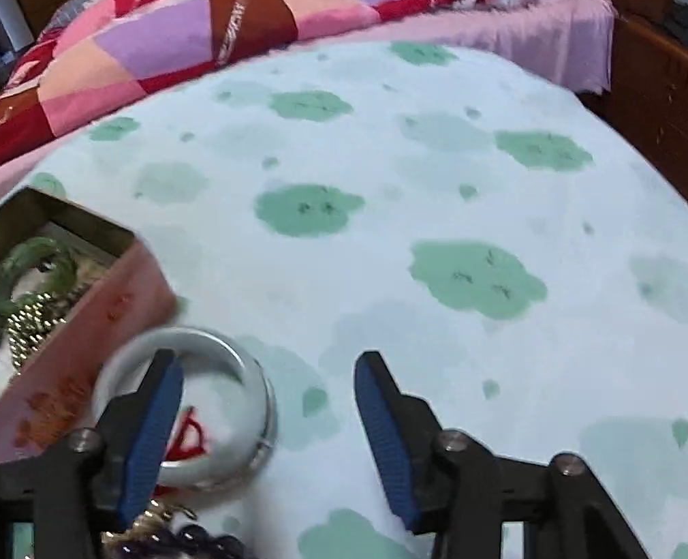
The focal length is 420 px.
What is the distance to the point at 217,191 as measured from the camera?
0.266 metres

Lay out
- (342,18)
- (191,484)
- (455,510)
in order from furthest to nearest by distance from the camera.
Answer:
(342,18), (191,484), (455,510)

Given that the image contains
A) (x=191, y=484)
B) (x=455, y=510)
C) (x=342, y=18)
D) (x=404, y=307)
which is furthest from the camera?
(x=342, y=18)

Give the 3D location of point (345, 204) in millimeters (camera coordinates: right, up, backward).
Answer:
(1, 44, -244)

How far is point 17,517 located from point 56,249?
22.6 centimetres

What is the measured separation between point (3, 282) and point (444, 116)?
335 millimetres

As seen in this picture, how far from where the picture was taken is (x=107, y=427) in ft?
0.251

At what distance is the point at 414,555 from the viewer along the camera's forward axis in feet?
0.424

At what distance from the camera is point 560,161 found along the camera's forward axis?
24.5cm

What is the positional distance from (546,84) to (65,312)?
0.402 metres

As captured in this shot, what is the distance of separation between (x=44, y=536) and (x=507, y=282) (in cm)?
20.4

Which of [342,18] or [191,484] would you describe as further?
[342,18]

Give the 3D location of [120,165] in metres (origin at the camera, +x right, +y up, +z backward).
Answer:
(-0.181, 0.094, -0.299)

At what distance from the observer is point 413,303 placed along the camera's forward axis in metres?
0.199

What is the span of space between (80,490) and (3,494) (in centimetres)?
2.0

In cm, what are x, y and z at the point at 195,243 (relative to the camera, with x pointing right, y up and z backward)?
(-8.8, 2.2, -23.8)

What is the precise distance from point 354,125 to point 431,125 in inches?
2.23

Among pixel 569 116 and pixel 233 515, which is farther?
pixel 569 116

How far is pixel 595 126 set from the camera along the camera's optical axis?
26.5cm

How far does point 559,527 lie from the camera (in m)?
0.060

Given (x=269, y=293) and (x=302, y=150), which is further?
(x=302, y=150)

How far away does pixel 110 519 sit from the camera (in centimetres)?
5.8

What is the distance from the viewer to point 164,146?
30.7 centimetres
